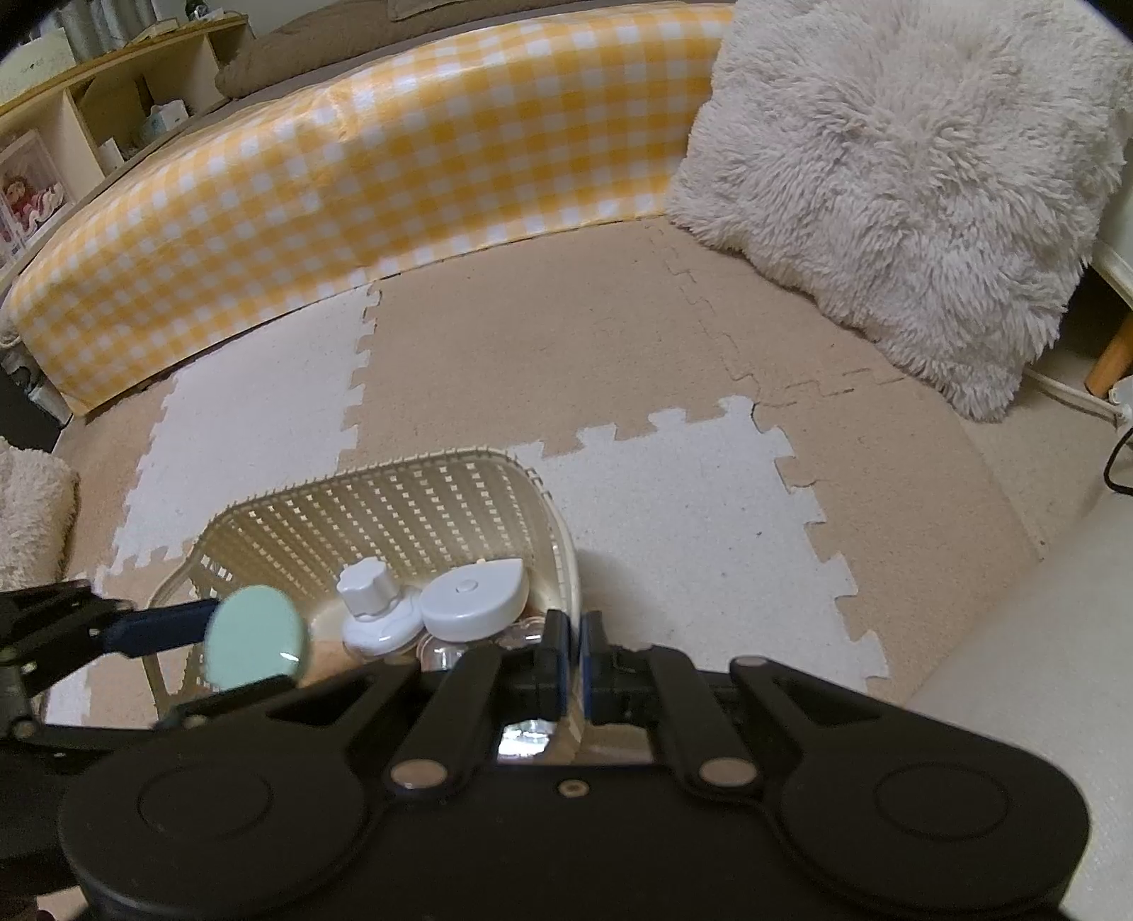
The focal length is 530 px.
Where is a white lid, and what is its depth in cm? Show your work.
Position in the image: (469, 602)
Edges: (423, 613), (528, 590)
Span in pixels = sqrt((528 - 423)^2 + (613 - 590)^2) = 107 px
Physical span: about 5.2 cm
Distance = focal length * physical span / span in pixels = 530 * 5.2 / 107 = 25.8 cm
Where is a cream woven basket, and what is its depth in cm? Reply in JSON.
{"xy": [430, 513], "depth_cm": 24.9}
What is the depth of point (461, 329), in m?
0.426
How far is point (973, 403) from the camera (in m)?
0.299
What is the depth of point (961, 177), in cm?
21.4
